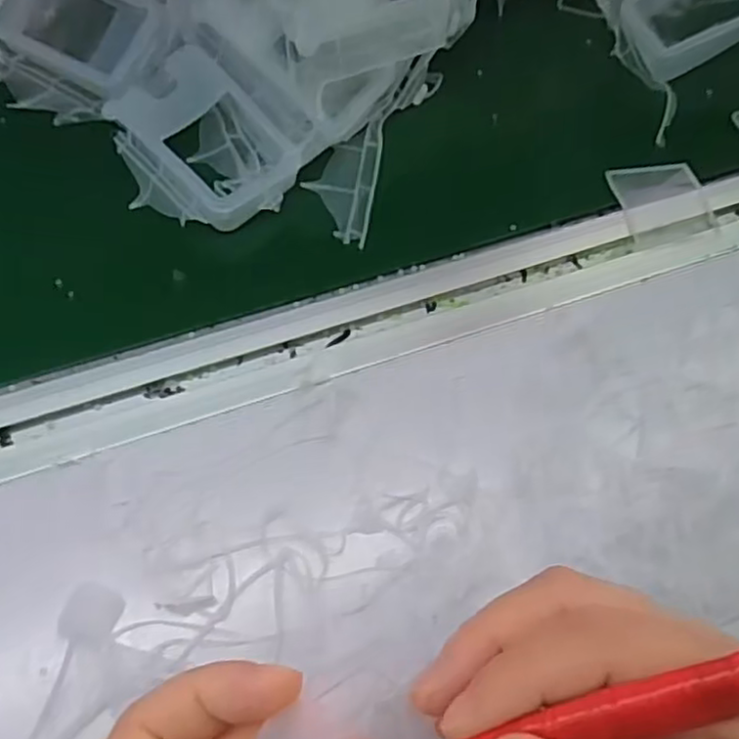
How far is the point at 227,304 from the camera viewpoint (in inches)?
12.87

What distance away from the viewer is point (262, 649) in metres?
0.26

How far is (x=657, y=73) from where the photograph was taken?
39.3 cm

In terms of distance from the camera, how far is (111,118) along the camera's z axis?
0.36 metres

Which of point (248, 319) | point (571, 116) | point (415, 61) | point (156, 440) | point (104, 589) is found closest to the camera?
point (104, 589)

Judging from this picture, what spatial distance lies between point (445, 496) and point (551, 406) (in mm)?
61

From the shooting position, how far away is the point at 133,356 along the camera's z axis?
31.4 cm

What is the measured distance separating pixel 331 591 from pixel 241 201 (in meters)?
0.18

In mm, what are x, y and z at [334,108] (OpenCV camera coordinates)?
(-18, -134, 353)

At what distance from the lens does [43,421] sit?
0.30m

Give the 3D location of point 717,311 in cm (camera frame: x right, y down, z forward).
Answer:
(16.4, -2.7, 32.3)

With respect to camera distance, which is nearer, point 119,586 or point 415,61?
point 119,586

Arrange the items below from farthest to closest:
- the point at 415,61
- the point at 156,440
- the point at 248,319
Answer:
1. the point at 415,61
2. the point at 248,319
3. the point at 156,440

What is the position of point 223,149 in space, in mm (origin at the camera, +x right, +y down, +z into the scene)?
(-78, -117, 367)

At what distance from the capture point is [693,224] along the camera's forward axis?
35.0 cm

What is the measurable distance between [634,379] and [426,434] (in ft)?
0.32

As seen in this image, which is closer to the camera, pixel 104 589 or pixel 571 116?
pixel 104 589

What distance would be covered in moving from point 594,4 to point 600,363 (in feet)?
0.82

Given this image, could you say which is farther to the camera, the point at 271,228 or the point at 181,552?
the point at 271,228

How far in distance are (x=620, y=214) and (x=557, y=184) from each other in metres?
0.11

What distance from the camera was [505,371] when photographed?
0.985 ft

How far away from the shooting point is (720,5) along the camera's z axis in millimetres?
388

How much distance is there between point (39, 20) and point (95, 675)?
0.36 metres
